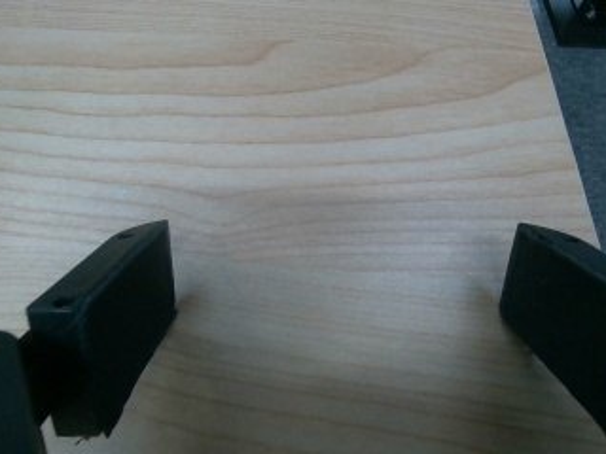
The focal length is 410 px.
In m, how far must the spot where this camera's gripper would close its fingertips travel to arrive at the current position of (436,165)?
0.042

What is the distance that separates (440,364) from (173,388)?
61 millimetres

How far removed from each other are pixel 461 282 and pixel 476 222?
0.019 meters

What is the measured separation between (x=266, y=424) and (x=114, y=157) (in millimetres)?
86

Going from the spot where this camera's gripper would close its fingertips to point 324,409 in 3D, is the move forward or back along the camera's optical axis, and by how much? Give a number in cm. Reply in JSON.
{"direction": "back", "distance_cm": 2.3}

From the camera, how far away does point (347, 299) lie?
10.2cm

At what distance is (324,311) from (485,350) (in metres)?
0.038

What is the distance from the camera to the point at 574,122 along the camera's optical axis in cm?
92.4

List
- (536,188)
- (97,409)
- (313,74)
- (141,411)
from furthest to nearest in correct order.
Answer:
(313,74) > (536,188) > (141,411) > (97,409)

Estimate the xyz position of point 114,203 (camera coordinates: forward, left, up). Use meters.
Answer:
(0.114, 0.053, 0.007)

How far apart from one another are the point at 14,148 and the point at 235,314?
0.288 ft

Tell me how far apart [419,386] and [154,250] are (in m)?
0.065

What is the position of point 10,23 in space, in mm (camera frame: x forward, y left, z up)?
(149, 109, 76)

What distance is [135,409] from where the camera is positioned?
89 mm

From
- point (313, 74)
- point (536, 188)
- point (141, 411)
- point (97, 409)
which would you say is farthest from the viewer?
point (313, 74)

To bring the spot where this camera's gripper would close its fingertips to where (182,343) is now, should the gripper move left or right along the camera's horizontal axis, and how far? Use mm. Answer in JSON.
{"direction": "left", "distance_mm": 35}

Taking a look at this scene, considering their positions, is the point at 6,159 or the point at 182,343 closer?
the point at 182,343

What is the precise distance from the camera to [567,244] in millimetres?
76

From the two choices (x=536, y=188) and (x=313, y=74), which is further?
(x=313, y=74)

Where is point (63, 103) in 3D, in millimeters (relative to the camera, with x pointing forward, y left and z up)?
(131, 78, 40)

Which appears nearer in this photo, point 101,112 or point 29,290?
point 29,290

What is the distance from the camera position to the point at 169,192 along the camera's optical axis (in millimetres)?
116

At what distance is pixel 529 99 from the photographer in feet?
0.437

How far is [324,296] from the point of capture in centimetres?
10.2

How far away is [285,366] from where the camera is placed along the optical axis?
0.094 meters

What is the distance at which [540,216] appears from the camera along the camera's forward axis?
0.371ft

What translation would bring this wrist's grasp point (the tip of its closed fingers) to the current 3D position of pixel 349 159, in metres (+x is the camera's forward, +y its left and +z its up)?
(0.009, -0.007, 0.028)
